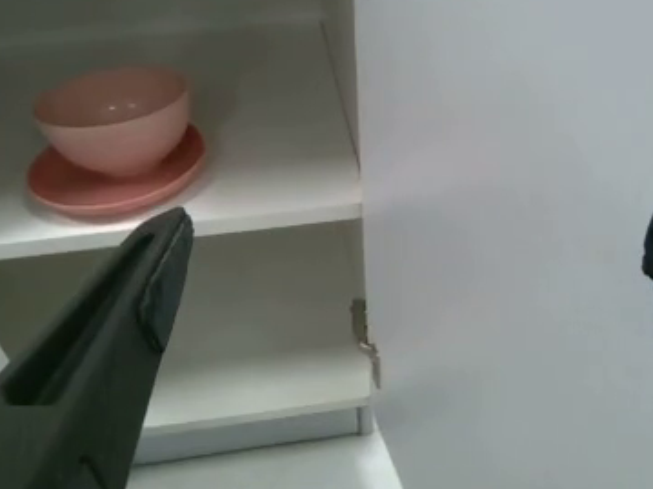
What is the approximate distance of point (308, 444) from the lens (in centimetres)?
79.2

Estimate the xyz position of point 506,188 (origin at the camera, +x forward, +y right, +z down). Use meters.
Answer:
(0.273, 0.085, -0.026)

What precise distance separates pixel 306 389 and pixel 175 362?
0.170m

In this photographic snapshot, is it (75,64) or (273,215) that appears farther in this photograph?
(75,64)

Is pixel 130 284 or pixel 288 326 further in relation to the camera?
pixel 288 326

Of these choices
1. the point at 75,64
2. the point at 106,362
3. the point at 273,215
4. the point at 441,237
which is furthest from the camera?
the point at 75,64

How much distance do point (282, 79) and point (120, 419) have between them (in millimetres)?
650

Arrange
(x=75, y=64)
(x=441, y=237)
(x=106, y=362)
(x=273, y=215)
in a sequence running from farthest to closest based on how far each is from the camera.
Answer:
(x=75, y=64), (x=273, y=215), (x=441, y=237), (x=106, y=362)

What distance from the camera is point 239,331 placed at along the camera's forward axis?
2.576 feet

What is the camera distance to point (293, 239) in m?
0.876

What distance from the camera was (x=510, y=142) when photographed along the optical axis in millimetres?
259

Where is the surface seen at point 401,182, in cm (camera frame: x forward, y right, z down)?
(41.8, 5.4, -4.2)

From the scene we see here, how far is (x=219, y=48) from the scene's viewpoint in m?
0.780

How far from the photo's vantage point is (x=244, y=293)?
0.824 metres

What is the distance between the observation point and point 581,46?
19.7cm

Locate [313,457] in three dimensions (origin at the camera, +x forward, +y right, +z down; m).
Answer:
(0.779, -0.013, 0.279)

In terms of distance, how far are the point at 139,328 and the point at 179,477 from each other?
759 millimetres

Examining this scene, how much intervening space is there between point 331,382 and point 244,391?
0.345 feet

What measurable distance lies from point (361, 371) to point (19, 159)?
435 millimetres

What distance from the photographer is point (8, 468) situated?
69 mm

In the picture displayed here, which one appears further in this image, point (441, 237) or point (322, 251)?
point (322, 251)

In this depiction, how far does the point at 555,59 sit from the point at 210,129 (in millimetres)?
472

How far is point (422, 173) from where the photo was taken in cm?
37.4
